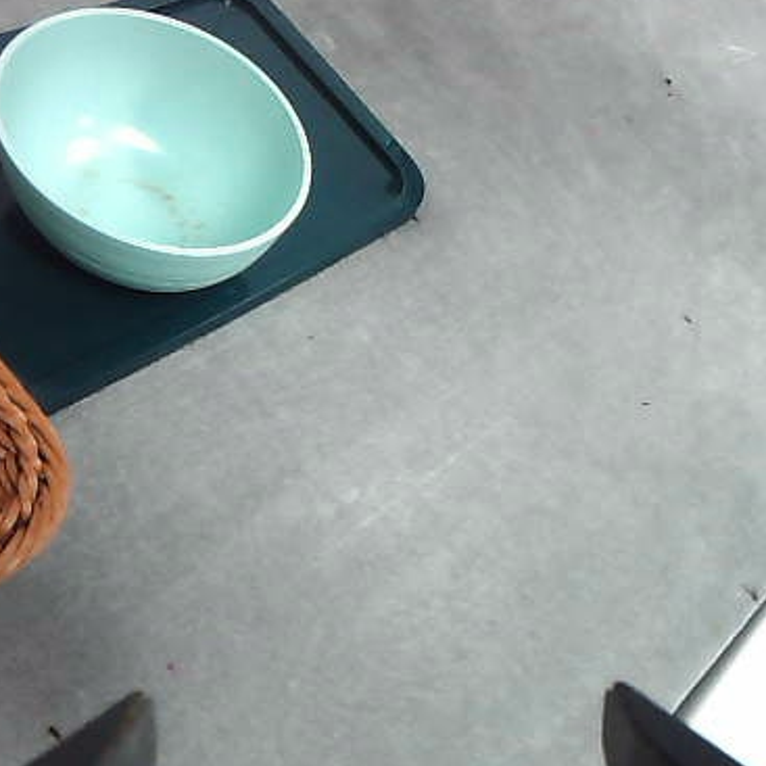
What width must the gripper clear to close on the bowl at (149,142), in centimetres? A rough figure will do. 12 centimetres
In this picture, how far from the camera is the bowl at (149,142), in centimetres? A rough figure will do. 42 centimetres
